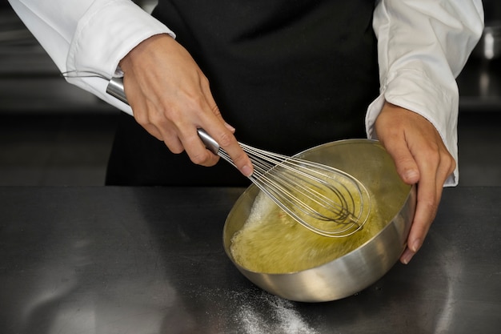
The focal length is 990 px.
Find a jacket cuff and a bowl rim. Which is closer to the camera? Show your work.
Jacket cuff: pixel (422, 105), depth ≈ 106.8 cm
Bowl rim: pixel (330, 262), depth ≈ 90.3 cm
Depths: 90.3 < 106.8
Closer: bowl rim
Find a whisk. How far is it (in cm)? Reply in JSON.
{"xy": [298, 186], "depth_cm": 103.3}
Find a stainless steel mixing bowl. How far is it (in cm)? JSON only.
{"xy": [356, 259], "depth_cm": 91.3}
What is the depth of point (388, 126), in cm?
105.3
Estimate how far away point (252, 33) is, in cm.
118.6
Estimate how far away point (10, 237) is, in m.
1.137
